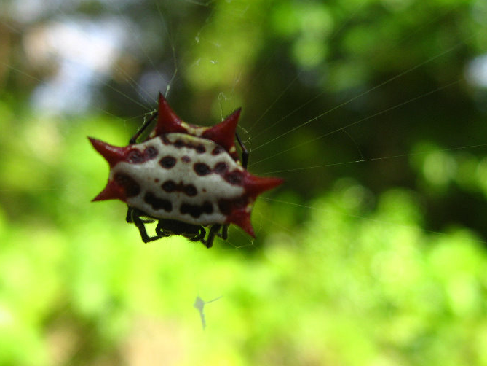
What's the distance from my viewpoint to the spiny orb-weaver spider near (184, 178)? Tell me briefly.
Answer: Looking through the camera, the spiny orb-weaver spider near (184, 178) is about 0.032 metres away.
In the real world, how long is the spiny orb-weaver spider near (184, 178)? Tell me briefly.
Answer: The longest measurement of the spiny orb-weaver spider near (184, 178) is around 0.011 metres.
